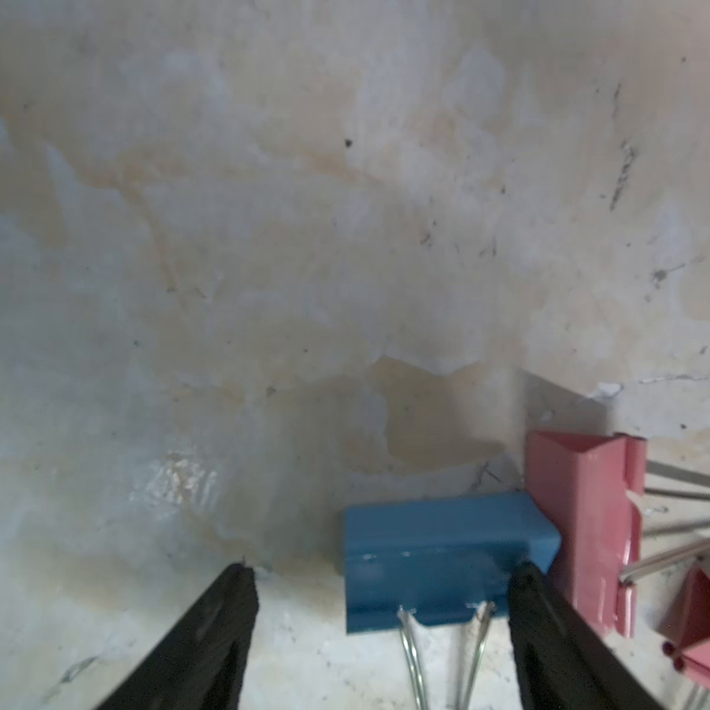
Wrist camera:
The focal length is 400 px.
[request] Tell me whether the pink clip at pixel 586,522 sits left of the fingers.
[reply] no
